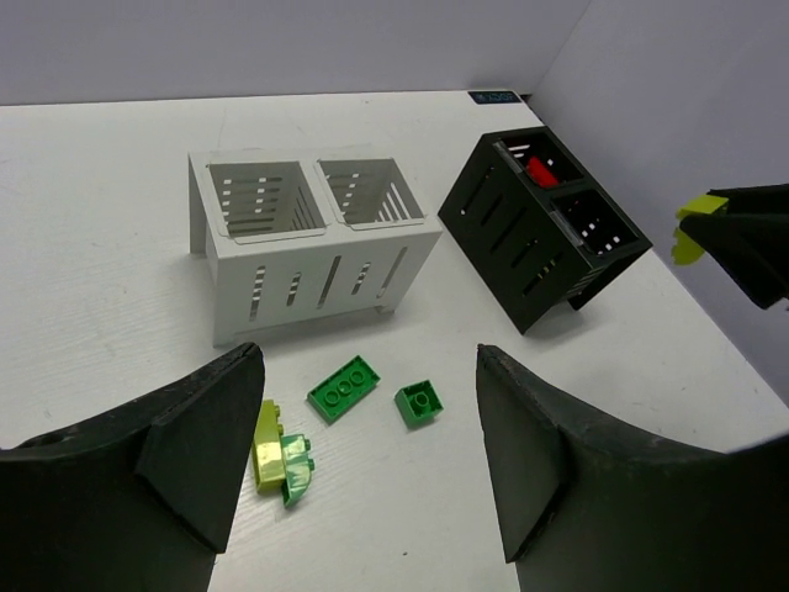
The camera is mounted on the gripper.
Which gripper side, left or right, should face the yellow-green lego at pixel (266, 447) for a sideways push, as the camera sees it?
Left

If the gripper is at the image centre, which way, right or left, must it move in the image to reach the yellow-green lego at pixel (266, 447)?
Left

